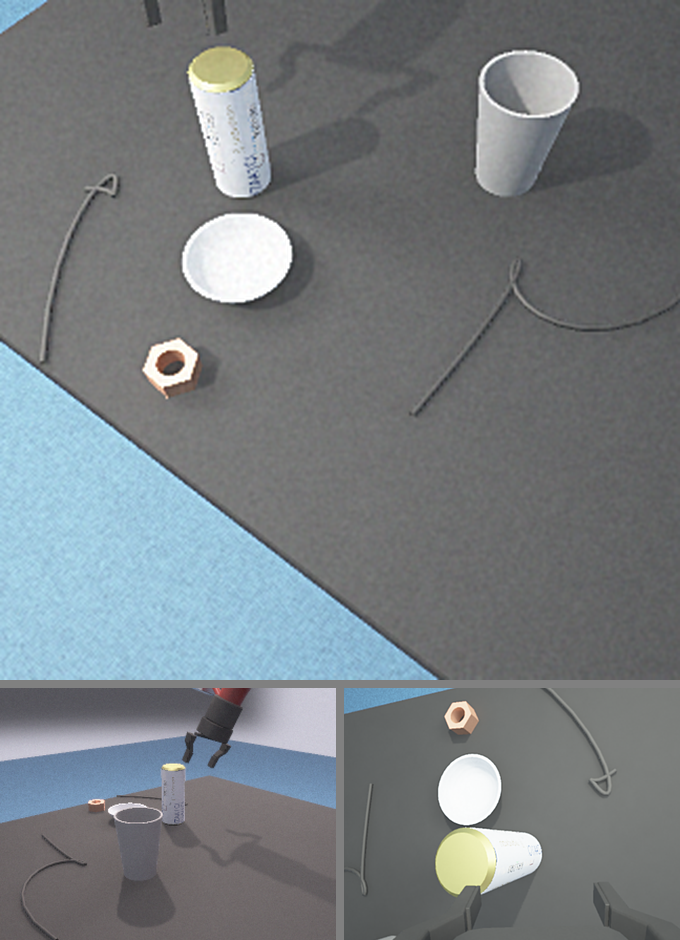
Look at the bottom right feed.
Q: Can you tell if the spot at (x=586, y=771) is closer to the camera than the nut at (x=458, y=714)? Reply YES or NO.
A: YES
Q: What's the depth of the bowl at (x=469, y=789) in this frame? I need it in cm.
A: About 33.5 centimeters from the camera.
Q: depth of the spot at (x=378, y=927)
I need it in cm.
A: The spot at (x=378, y=927) sits about 37.5 centimeters away.
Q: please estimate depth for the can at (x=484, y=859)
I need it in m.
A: About 0.168 meters.
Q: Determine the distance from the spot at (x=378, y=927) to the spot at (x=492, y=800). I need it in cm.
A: Looks like 26.9 centimeters.
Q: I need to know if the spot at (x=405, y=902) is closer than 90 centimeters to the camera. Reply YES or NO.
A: YES
